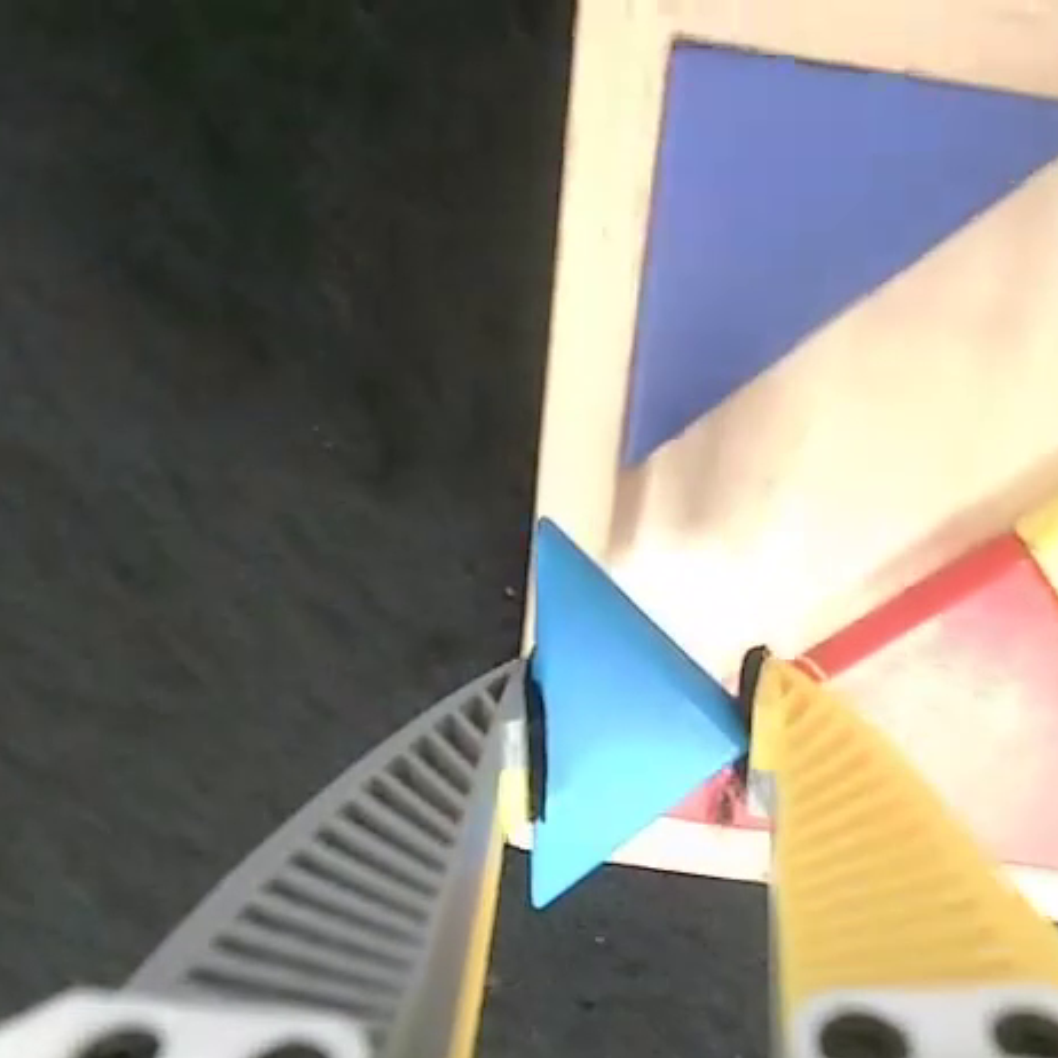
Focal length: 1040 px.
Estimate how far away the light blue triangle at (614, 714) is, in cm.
11.7
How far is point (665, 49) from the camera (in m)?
0.111
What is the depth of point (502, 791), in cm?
10.7
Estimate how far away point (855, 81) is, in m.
0.111
